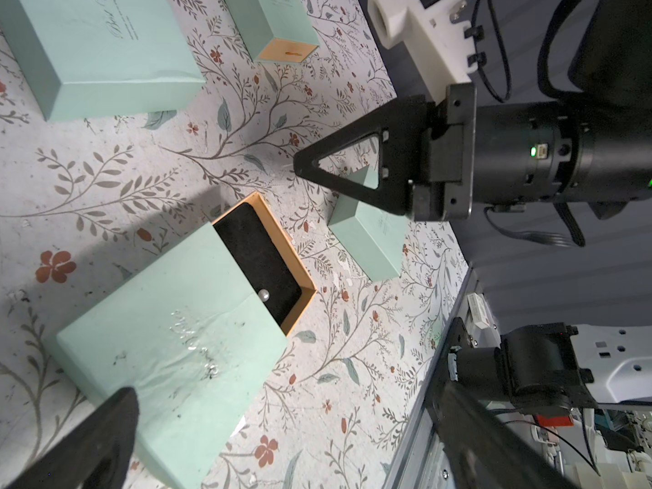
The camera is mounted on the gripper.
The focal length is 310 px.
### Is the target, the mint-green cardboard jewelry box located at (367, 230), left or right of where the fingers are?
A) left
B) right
B

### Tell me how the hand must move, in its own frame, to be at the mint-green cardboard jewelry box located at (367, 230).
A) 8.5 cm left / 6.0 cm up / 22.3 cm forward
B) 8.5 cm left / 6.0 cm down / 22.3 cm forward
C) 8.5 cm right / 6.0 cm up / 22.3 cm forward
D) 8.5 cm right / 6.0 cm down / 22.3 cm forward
D

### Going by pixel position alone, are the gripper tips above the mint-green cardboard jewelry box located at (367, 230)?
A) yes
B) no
B

